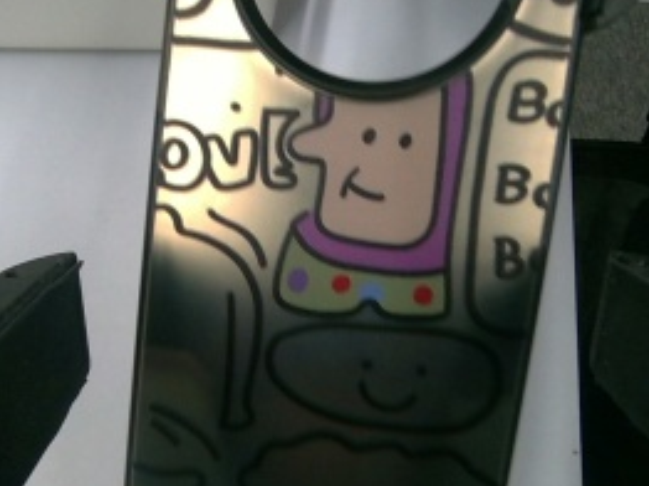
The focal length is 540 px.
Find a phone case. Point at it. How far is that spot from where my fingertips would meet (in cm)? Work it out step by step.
Where the fingertips would meet: at (328, 276), depth ≈ 11.4 cm
Phone case: at (350, 212), depth ≈ 10.4 cm
Forward = object depth - fingertip depth = 10.4 - 11.4 = -1.0 cm
Right of the fingertips ≈ 0.3 cm
Down from the fingertips ≈ -1.3 cm
Total distance = √(forward² + right² + down²) = √((-1.0)² + 0.3² + (-1.3)²) = 1.7 cm
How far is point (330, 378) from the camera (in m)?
0.109
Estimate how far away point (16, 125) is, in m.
0.274
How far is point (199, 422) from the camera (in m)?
0.114
